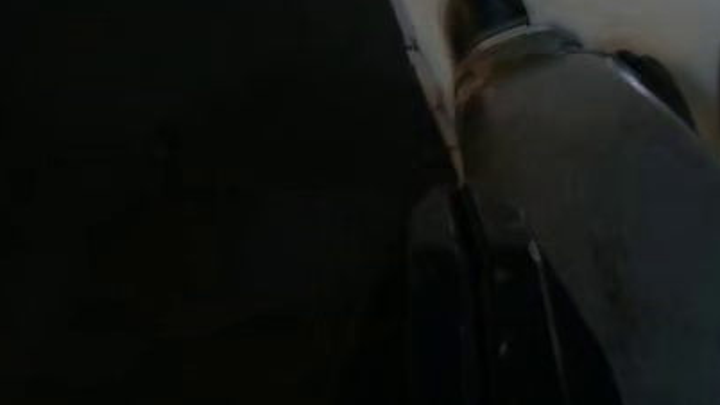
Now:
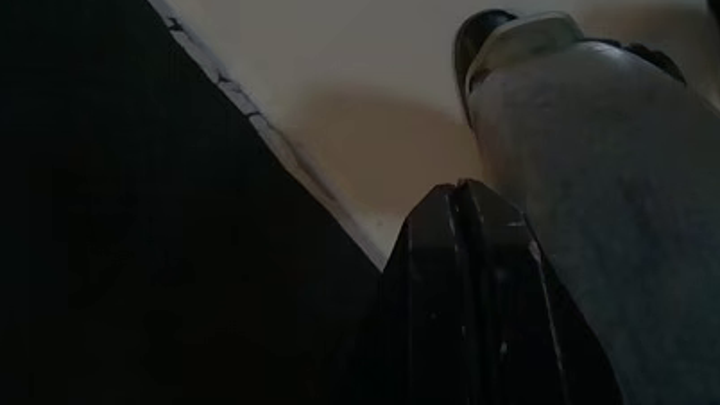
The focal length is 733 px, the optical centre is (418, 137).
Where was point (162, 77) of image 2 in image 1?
[393, 77]
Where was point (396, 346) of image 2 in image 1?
on the gripper
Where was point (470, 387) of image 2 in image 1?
on the gripper
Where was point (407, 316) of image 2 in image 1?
on the gripper
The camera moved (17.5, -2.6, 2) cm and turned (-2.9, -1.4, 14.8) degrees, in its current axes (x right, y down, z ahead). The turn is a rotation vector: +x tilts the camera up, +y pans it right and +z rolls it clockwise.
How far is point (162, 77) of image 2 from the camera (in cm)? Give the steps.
Match in image 1: (393, 77)
Lens distortion: small
With the camera's turn undone = (393, 77) rotated by (2.9, 1.4, -14.8) degrees = (391, 46)
Disparity in x = 391 - 162 = 229 px
Pixels from centre = 391 - 418 = -27 px
Depth = (focal length · move right - pixels from centre · move ahead) / disparity = (733 · 17.5 - (-27) · 2) / 229 = (12827.5 - (-54)) / 229 = 12881.5 / 229 = 56.3 cm
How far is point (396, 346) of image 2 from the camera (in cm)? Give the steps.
Match in image 1: it moves with the camera, so can't triangulate
Estimated depth ≈ 7.5 cm
